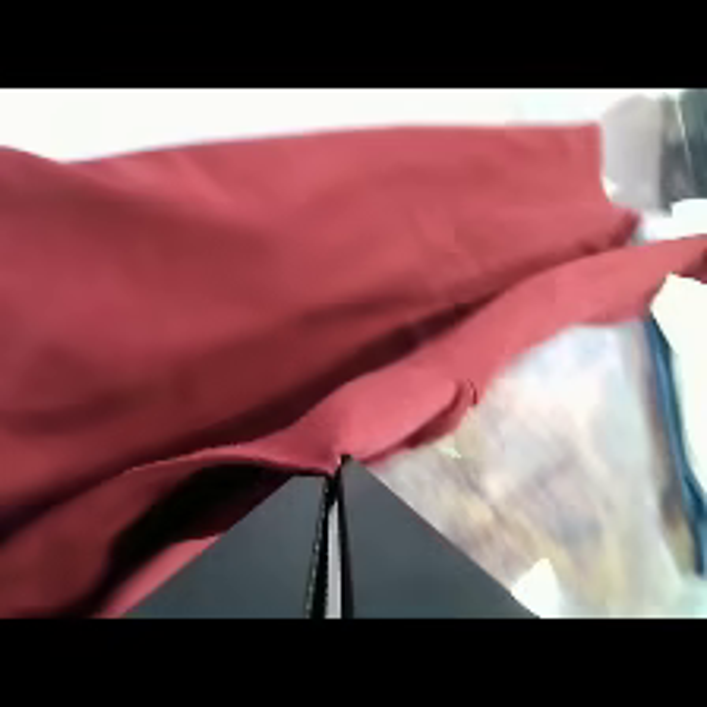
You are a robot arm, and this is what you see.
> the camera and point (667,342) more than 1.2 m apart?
No
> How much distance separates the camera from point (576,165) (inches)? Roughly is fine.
25 in
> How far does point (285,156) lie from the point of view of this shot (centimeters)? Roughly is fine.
40 cm
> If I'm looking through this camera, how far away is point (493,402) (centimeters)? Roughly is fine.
55 cm
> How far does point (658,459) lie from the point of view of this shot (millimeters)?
743 mm
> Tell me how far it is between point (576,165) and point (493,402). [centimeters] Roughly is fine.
23 cm
